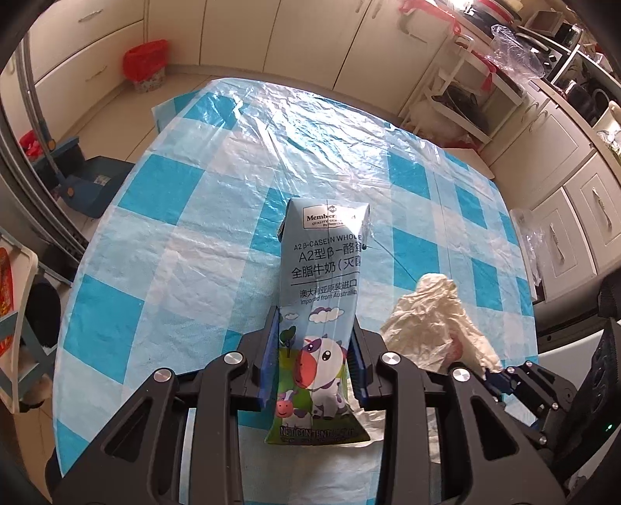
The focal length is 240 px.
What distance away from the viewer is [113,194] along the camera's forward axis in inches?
21.71

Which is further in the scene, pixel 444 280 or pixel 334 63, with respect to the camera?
pixel 334 63

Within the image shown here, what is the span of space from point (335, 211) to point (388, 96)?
1.203 metres

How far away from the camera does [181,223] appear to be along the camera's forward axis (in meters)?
0.150

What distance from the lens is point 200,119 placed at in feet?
0.639

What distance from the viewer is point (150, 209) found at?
0.146 meters

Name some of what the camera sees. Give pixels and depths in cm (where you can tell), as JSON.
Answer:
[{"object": "table", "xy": [186, 233], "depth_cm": 14.8}, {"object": "small red bin", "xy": [146, 64]}]

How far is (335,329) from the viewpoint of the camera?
0.299ft

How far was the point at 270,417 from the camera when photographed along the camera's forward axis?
0.375 ft

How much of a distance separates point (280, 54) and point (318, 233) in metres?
1.204

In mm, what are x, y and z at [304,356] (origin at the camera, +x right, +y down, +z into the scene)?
(-2, 42, 91)

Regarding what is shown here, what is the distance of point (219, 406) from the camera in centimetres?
5.3

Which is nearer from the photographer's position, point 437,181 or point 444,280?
point 444,280

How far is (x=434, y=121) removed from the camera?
840 mm

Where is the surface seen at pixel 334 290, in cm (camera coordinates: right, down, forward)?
(1.1, 1.6, 9.8)

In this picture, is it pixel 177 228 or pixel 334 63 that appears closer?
pixel 177 228

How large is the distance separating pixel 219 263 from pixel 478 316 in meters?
0.238

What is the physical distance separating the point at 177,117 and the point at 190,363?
224 millimetres
